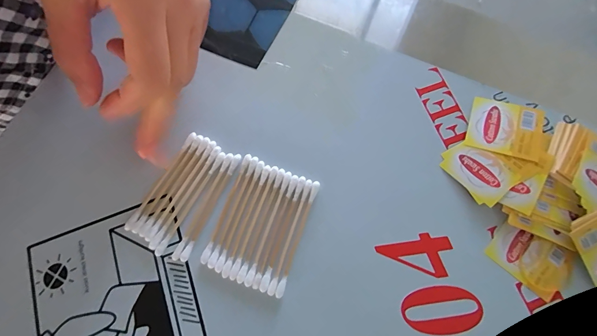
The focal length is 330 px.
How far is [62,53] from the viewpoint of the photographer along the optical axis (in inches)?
6.61

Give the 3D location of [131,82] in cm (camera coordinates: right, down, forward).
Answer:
(-8.5, -4.3, 16.7)

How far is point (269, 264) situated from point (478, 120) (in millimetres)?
165

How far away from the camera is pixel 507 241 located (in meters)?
0.197

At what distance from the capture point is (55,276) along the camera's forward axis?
0.194 meters

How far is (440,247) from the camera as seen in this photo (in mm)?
198

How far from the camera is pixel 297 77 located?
233 mm

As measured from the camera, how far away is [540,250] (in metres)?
0.196

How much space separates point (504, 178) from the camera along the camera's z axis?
0.203 metres

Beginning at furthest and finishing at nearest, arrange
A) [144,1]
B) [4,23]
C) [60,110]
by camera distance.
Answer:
[60,110] > [4,23] > [144,1]

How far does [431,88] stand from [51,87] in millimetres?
268

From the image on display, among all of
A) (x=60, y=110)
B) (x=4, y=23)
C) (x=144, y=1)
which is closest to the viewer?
(x=144, y=1)

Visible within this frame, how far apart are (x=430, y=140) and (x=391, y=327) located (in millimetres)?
118

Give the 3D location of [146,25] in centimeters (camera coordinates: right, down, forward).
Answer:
(-7.3, -6.9, 15.8)

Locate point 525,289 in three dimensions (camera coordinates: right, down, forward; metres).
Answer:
(0.131, 0.070, 0.190)

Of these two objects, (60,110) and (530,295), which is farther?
(60,110)

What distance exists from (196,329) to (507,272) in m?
0.183

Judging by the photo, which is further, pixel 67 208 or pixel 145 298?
pixel 67 208

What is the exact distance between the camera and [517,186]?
0.656ft

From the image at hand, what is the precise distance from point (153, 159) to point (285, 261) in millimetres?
103

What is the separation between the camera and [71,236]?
200 mm

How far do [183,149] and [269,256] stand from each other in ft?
0.290

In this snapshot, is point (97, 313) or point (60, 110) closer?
point (97, 313)
